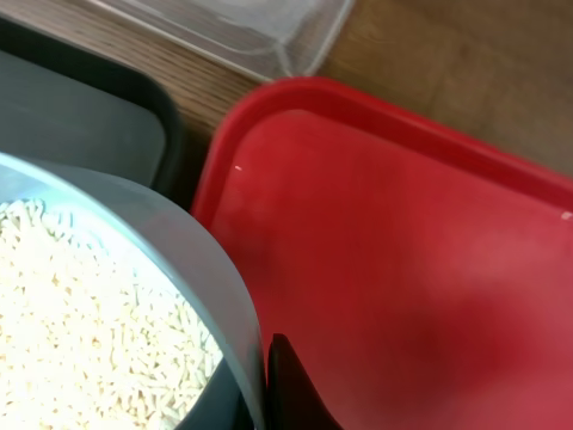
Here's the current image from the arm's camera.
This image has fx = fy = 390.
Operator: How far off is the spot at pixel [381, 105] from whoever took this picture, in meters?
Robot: 0.197 m
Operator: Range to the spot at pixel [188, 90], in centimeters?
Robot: 18.7 cm
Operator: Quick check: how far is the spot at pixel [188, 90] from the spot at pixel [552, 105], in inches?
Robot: 8.3 in
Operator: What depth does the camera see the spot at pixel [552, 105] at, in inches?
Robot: 9.3 in
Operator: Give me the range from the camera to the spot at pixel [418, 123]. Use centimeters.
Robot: 20.3 cm
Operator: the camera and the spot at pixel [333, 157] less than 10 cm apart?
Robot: no
